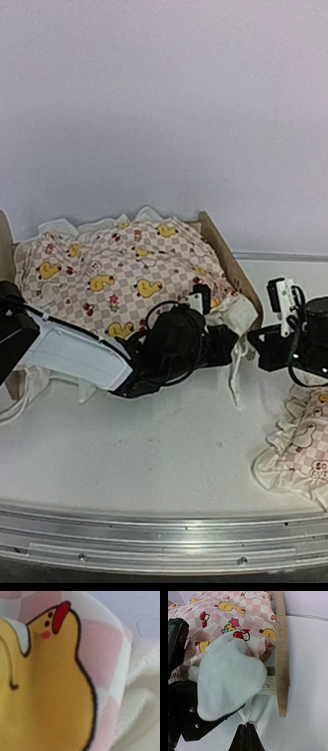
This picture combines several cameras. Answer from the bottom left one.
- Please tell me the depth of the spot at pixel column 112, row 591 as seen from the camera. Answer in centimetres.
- 53.1 centimetres
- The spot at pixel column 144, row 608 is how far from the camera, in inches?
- 19.8 inches
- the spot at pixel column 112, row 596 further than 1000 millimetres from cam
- no
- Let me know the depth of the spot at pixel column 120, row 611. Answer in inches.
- 20.7 inches
